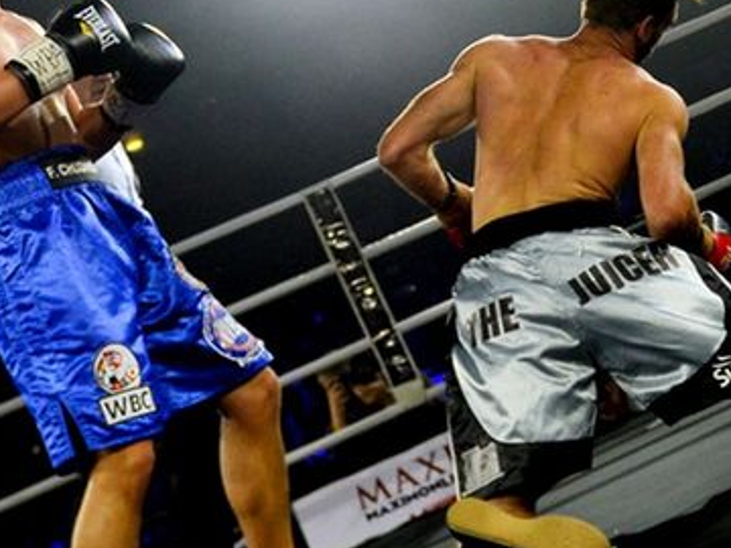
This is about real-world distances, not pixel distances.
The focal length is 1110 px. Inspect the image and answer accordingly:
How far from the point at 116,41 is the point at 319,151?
638 centimetres

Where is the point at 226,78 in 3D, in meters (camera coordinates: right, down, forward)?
(-0.94, -1.34, 7.75)

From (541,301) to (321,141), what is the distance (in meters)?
6.64

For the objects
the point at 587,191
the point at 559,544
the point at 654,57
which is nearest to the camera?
the point at 559,544

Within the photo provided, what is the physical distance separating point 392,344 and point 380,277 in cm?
375

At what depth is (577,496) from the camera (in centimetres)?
222

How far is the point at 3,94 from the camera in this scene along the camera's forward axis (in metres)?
1.62

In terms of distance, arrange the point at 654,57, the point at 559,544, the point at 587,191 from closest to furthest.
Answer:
the point at 559,544 < the point at 587,191 < the point at 654,57

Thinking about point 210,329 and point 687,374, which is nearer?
point 687,374

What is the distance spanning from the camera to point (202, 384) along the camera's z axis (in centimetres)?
183

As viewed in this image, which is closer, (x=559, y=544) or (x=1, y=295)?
(x=559, y=544)

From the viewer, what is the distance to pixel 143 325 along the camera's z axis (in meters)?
1.79

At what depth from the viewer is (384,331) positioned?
3.22 metres

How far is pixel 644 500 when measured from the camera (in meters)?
1.81

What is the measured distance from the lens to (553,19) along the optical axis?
803 cm

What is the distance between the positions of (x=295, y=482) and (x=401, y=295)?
2.62 m

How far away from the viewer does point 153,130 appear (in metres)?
7.65

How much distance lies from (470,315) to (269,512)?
0.50 m

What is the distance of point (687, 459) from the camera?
2014mm

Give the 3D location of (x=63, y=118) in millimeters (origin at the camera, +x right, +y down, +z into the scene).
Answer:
(-497, -257, 1914)

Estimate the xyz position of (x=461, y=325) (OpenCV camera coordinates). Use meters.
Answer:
(0.15, 0.08, 1.69)

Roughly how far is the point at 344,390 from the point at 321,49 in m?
4.56

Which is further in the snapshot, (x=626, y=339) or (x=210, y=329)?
(x=210, y=329)
